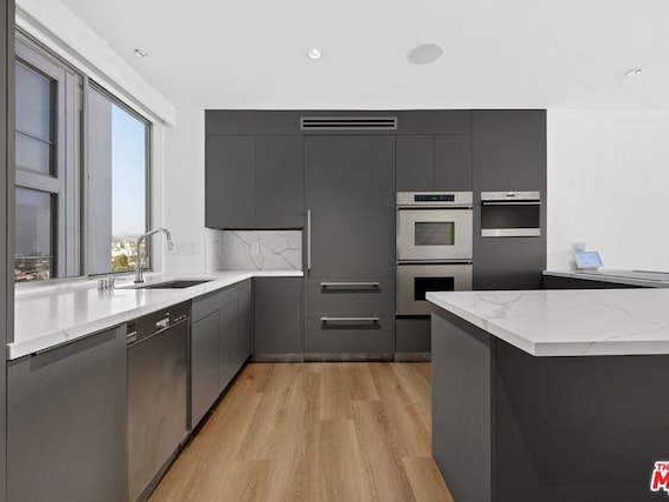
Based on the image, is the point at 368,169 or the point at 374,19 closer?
the point at 374,19

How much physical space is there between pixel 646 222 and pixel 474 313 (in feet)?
12.5

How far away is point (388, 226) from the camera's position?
12.1 feet

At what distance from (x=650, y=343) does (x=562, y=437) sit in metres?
0.46

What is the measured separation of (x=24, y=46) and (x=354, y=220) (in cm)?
265

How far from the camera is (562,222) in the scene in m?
3.82

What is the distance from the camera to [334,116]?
368 centimetres

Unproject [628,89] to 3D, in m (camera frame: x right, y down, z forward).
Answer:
(2.65, -1.45, 3.37)

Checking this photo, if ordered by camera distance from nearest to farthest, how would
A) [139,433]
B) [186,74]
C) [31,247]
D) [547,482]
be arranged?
1. [547,482]
2. [139,433]
3. [31,247]
4. [186,74]

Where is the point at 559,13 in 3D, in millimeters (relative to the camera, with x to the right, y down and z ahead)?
(1366, -1445, 2275)

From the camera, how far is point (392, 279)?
3677mm

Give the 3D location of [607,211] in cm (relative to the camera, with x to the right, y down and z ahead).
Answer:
(279, -41, 383)

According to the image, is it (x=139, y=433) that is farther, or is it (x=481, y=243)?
(x=481, y=243)

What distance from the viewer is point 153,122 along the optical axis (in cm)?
357

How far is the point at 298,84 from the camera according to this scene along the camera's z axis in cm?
317

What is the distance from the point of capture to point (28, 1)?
6.19ft

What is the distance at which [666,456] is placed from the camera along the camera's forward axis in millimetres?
1135

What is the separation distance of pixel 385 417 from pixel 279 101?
2864 millimetres

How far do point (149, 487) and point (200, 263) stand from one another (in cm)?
223

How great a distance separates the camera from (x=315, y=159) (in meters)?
3.69

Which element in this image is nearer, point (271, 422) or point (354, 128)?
point (271, 422)

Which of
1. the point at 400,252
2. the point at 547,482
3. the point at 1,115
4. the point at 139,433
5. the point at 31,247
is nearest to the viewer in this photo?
the point at 1,115

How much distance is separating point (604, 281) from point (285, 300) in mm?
2739
